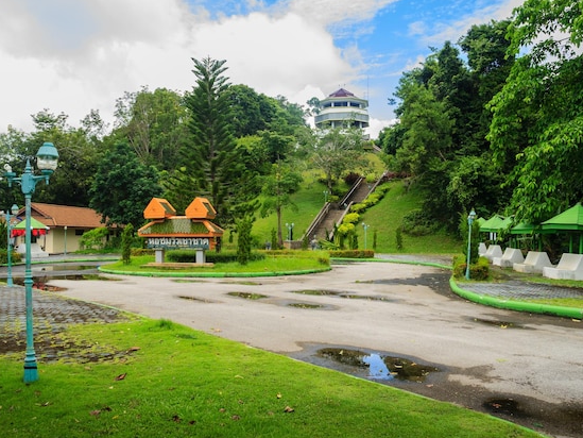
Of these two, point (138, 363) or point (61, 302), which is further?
point (61, 302)

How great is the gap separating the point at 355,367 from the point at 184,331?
272 cm

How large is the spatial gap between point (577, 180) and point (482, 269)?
18.3 feet

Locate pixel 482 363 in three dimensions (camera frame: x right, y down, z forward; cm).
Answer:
(234, 176, 574)

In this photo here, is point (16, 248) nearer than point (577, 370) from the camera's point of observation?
No

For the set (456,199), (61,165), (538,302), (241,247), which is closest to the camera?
(538,302)

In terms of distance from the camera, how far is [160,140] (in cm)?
4615

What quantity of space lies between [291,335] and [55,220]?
32360mm

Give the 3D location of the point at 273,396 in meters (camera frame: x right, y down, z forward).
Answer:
(-0.16, 1.56, 4.13)

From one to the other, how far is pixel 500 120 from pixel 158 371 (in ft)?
47.9

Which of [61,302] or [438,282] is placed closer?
[61,302]

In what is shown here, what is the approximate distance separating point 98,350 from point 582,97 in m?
15.0

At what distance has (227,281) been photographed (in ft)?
52.4

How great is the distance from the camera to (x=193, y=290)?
12951mm

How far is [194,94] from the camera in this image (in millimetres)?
25462

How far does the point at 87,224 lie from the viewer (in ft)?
123

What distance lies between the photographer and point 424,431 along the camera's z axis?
11.4 feet

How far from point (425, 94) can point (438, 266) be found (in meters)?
15.0

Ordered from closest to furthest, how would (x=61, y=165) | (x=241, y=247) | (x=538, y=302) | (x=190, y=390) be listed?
(x=190, y=390)
(x=538, y=302)
(x=241, y=247)
(x=61, y=165)

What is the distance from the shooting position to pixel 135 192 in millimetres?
34374

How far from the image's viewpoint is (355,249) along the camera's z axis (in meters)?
29.1

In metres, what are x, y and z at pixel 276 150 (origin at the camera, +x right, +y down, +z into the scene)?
(-1.59, -7.32, 50.00)

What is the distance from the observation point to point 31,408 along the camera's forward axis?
3.77 meters
